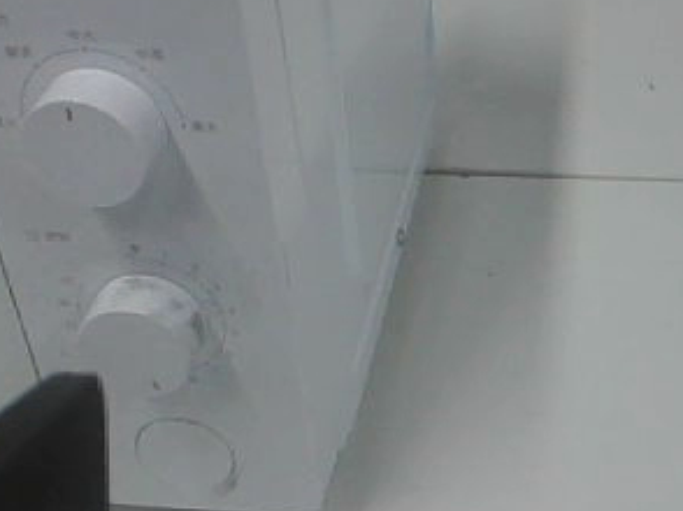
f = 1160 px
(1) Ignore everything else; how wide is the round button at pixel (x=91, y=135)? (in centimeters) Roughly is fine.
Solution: about 3 centimeters
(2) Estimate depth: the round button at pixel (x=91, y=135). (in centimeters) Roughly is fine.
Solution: about 32 centimeters
